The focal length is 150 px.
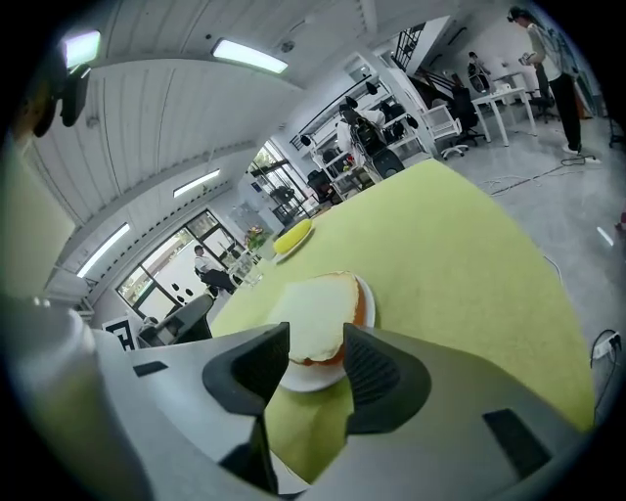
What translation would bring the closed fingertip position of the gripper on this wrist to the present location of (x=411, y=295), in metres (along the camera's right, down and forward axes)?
(0.101, -0.011, 0.021)

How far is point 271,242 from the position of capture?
58.2cm

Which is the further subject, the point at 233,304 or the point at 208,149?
the point at 208,149

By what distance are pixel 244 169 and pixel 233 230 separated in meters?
2.022

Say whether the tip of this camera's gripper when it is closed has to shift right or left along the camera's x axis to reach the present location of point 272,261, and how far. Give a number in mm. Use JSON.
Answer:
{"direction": "left", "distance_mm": 157}

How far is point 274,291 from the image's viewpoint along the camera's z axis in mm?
353

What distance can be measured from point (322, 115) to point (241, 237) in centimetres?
406.6

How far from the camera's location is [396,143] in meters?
2.101

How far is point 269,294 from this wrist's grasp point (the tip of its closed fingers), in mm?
281

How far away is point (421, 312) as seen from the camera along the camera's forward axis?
108 mm

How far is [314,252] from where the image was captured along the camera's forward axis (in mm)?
368

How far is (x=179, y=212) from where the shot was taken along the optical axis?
321.8cm

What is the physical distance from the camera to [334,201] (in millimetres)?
3655

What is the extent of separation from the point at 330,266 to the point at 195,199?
5.136 m

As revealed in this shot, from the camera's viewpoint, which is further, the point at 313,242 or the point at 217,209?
the point at 217,209

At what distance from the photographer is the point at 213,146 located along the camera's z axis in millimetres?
2295

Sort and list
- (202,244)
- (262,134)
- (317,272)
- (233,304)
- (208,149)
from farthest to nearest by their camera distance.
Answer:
(202,244) → (262,134) → (208,149) → (233,304) → (317,272)

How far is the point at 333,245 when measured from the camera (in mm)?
327

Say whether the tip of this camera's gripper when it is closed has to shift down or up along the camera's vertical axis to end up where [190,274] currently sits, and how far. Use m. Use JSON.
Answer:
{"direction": "down", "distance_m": 0.578}

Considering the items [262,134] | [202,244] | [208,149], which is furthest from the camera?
[202,244]

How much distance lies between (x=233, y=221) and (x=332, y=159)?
3.330m

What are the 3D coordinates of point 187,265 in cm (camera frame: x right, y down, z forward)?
(-366.3, 38.0, 344.2)

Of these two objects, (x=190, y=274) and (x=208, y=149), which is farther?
(x=190, y=274)

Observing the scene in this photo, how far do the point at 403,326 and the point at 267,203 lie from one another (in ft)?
18.488

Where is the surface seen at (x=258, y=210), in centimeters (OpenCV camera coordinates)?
(-196.0, -143.7, 482.4)

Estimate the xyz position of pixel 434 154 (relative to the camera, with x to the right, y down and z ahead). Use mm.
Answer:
(2332, -1922, 2094)

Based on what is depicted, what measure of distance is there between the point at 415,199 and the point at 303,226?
0.329 metres
